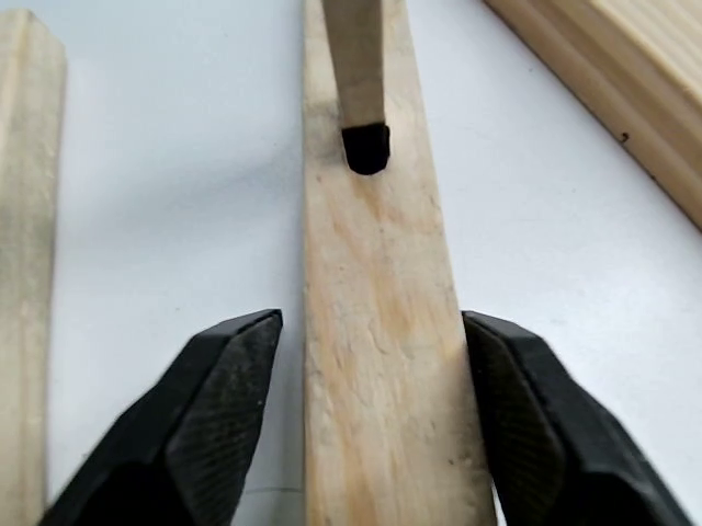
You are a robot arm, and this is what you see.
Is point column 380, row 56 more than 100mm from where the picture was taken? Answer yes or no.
no
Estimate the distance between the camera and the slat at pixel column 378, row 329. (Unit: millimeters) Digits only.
82
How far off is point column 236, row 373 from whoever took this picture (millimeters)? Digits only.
73
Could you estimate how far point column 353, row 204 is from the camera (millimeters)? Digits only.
93
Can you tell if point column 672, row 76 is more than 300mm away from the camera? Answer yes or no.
no
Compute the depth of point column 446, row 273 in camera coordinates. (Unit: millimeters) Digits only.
87
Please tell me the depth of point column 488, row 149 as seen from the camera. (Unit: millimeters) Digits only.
122
